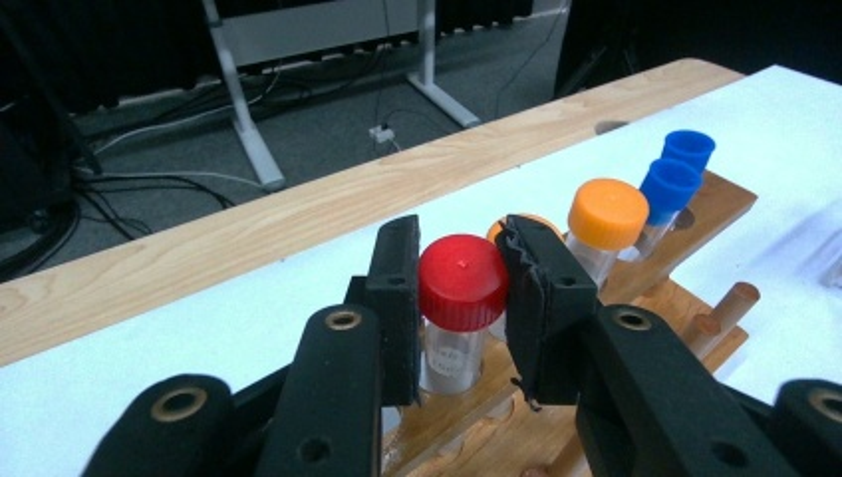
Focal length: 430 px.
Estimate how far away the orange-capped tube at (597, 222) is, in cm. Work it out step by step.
True span ≈ 2.1 cm
Edges: (572, 202), (628, 246)
Span in the image = √((628 - 572)² + (246 - 202)²) = 71 px
Distance from the camera = focal length · true span / span in the image = 430 · 2.1 / 71 = 12.7 cm
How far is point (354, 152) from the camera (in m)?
1.491
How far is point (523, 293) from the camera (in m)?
0.083
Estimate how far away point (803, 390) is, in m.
0.057
